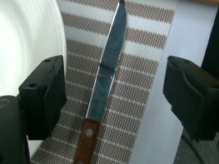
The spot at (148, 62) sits 154 millimeters from the camera.
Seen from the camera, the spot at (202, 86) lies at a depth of 78 millimeters.
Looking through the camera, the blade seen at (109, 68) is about 154 millimeters away.
